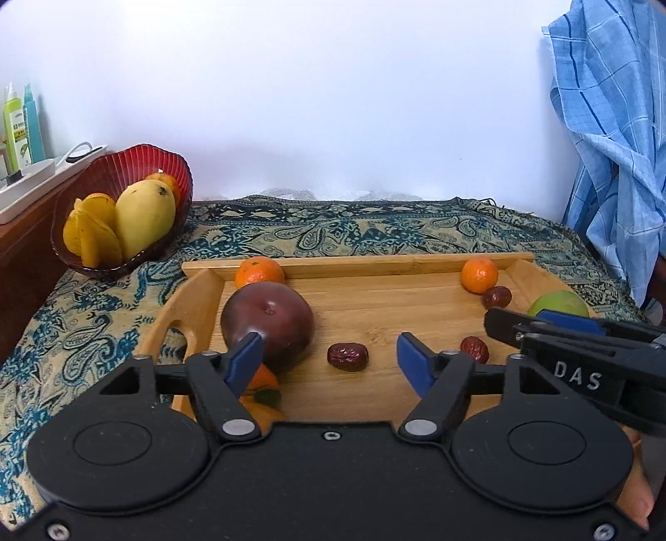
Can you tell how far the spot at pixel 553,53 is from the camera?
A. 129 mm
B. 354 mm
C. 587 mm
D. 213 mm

B.

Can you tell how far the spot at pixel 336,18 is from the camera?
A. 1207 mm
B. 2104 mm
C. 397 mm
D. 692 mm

C.

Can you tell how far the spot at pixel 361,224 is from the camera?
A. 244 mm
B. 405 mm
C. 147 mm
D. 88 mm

B.

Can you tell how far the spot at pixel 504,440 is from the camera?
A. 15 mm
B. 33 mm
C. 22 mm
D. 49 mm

D.

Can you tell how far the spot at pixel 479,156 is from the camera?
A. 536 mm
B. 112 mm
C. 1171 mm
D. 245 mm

A.

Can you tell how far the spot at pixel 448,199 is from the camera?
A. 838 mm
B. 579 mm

B.

